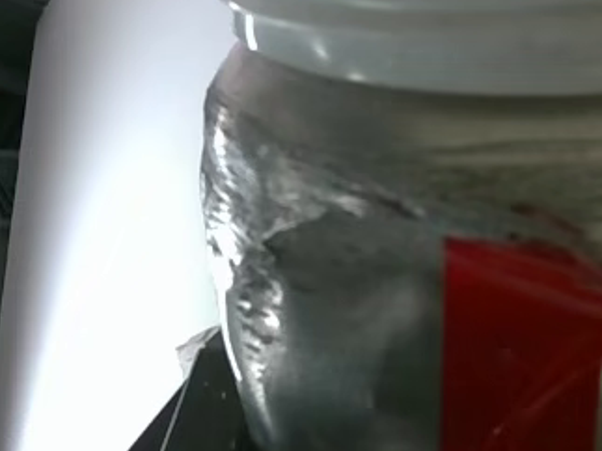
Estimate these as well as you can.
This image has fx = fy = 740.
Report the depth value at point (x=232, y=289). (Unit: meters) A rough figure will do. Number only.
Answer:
0.06
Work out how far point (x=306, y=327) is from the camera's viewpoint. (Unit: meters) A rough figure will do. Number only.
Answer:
0.06
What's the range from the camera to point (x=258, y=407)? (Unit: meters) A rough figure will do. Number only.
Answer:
0.06
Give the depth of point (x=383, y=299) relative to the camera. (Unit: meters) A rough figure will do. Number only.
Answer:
0.05
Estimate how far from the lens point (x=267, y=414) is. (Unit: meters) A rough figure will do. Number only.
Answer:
0.06
